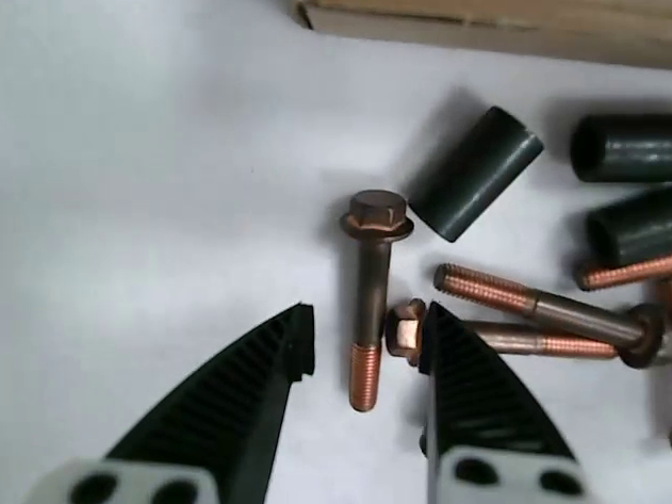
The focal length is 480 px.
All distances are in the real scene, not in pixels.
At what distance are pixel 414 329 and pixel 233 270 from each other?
61mm

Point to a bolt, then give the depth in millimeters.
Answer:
[369, 263], 144 millimeters

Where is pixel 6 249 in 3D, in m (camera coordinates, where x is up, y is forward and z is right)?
(0.001, 0.153, -0.104)

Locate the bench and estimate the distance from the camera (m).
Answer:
(157, 156), 0.144 m

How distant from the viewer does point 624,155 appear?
4.97 inches

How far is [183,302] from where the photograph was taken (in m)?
0.159

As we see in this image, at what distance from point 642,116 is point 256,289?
0.399ft

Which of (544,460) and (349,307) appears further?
(349,307)

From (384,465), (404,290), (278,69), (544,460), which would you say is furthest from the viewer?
(384,465)

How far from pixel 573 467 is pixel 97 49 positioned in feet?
0.491

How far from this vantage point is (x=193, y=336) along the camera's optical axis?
0.163 m

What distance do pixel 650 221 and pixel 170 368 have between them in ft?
0.511

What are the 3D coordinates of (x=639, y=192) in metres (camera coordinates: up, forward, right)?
(0.018, 0.146, 0.092)

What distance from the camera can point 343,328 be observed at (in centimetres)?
16.2

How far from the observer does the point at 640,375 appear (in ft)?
0.553

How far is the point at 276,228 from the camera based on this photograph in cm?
15.1

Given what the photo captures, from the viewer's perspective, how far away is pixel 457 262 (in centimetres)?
15.4

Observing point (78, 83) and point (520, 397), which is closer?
point (520, 397)

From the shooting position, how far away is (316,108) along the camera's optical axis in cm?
13.9
